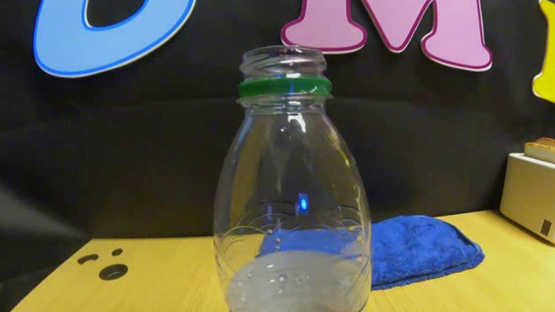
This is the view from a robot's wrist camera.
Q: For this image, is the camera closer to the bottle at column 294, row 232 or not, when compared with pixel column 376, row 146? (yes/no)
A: yes
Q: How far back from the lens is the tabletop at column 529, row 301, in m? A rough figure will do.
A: 0.19 m
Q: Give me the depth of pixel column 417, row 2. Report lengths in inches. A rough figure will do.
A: 13 in
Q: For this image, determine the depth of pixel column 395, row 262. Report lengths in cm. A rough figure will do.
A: 29 cm
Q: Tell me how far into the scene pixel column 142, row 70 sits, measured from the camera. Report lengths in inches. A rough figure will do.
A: 14 in
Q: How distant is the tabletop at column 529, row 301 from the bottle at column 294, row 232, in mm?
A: 347 mm
